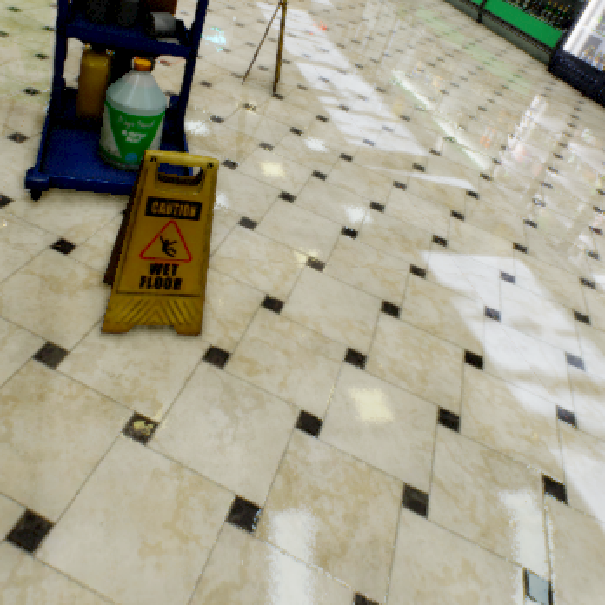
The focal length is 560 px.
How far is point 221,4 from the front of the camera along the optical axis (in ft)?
20.2

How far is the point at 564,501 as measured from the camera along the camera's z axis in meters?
2.34

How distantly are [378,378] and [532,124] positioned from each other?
186 inches

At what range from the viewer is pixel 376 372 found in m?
2.51

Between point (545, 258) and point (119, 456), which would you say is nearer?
point (119, 456)

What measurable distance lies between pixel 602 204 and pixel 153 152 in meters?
4.25

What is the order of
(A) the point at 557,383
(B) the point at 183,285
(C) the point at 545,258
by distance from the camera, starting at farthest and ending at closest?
(C) the point at 545,258, (A) the point at 557,383, (B) the point at 183,285

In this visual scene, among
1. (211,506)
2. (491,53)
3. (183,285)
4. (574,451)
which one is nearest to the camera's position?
(211,506)

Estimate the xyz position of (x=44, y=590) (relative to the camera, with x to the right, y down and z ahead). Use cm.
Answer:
(-68, 73, 155)

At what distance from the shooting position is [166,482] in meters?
1.86

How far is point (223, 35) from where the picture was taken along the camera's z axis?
530 cm

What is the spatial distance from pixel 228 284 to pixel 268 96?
246 centimetres

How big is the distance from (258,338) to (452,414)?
87 centimetres

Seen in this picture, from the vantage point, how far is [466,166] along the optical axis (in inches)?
180

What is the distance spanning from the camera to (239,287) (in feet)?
8.61

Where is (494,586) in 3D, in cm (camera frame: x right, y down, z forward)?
(60, 88, 199)

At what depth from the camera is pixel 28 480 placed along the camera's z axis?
171 cm

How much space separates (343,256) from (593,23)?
7228 millimetres

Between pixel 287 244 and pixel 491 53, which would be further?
pixel 491 53

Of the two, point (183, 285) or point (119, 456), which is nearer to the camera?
point (119, 456)

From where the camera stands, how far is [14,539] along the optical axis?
1.60 meters

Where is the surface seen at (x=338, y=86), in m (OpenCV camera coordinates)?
(0.34, -2.10, 5.14)

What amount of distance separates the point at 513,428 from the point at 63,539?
1.80 m
